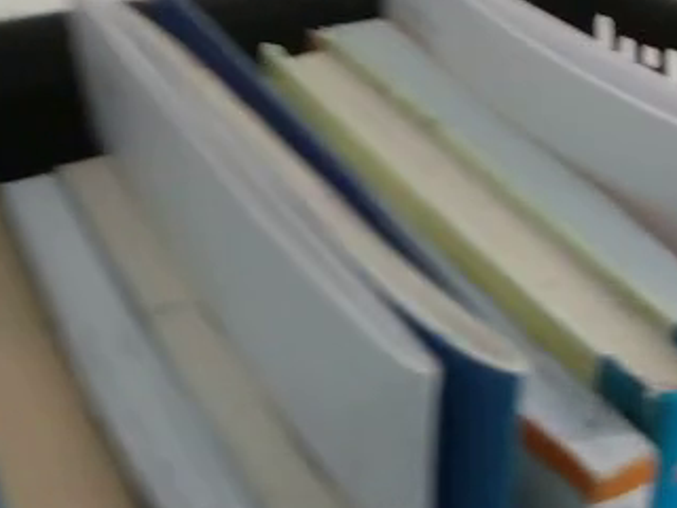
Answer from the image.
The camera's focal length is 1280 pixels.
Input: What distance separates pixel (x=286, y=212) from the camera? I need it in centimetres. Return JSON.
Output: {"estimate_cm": 25.5}
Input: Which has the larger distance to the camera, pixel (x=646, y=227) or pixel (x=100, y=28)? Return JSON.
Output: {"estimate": "pixel (x=100, y=28)"}
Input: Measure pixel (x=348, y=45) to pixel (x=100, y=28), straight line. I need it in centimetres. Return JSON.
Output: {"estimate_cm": 7.2}
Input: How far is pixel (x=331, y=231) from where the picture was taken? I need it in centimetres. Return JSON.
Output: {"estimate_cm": 24.7}
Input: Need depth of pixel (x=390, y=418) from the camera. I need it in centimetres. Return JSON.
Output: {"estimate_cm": 22.4}
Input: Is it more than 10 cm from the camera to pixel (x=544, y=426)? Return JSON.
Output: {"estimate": true}
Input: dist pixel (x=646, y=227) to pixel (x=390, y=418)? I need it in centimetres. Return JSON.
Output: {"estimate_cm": 9.9}
